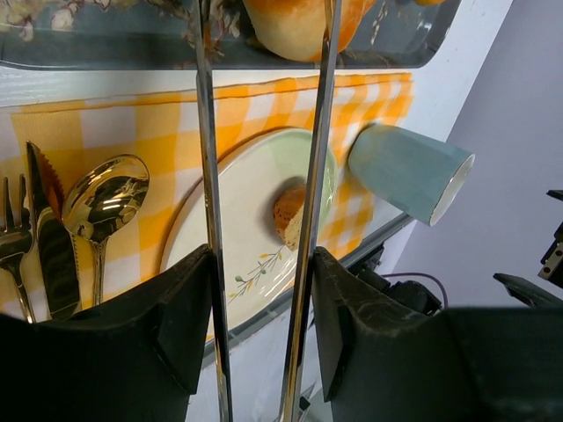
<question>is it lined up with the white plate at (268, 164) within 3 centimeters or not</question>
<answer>No</answer>
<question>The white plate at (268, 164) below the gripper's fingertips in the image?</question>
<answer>No.</answer>
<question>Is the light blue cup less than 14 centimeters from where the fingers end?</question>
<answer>No</answer>
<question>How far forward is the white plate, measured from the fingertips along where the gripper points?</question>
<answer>12.2 centimeters or so.</answer>
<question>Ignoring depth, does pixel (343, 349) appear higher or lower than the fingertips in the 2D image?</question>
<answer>Pixel (343, 349) is lower in the 2D image.</answer>
